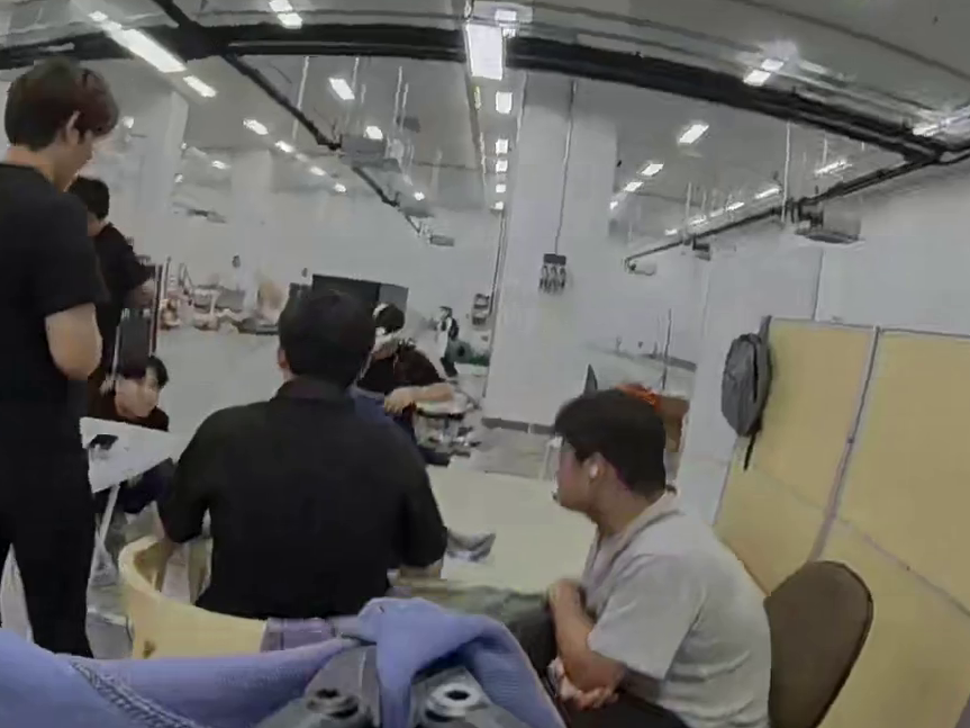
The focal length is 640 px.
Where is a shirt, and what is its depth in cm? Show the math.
Location: (317, 497)
Edges: (213, 547), (416, 449)
Span in the image = √((416 − 213)² + (547 − 449)²) = 225 px
Physical span ≈ 42.3 cm
Distance from the camera = focal length × physical span / span in the image = 640 × 42.3 / 225 = 120.3 cm
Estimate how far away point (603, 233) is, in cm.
600.6
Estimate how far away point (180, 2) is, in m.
5.631
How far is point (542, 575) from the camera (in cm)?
179.7
